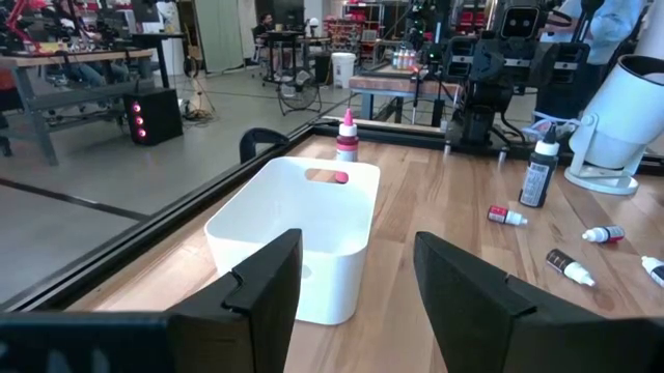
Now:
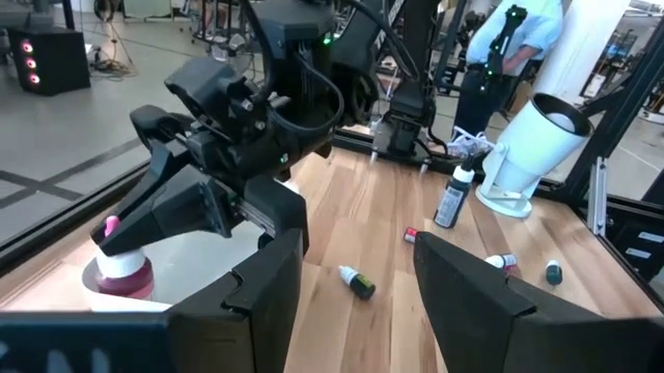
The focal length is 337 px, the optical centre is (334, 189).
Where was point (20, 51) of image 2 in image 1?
[131, 111]
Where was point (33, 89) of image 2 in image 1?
[141, 141]
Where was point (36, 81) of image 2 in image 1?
[143, 134]
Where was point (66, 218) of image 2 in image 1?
[182, 210]
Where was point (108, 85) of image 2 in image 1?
[196, 131]
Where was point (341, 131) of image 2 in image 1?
[412, 131]
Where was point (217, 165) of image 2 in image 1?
moved
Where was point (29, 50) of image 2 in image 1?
[138, 109]
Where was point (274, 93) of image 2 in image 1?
moved
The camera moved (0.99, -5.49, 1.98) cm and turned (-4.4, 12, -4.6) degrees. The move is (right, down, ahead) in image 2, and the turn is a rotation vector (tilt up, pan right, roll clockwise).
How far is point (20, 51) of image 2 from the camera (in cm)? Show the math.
Match in image 1: (131, 111)
Lens distortion: small
Without the rotation = (131, 111) rotated by (4.4, -12, 4.6) degrees = (22, 44)
Parallax in y = 44 - 51 = -7 px, too small to triangulate
Estimated depth ≈ 273.8 cm
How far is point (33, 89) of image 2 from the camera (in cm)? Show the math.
Match in image 1: (141, 141)
Lens distortion: small
Without the rotation = (141, 141) rotated by (4.4, -12, 4.6) degrees = (35, 83)
Parallax in y = 83 - 89 = -6 px, too small to triangulate
Estimated depth ≈ 286.1 cm
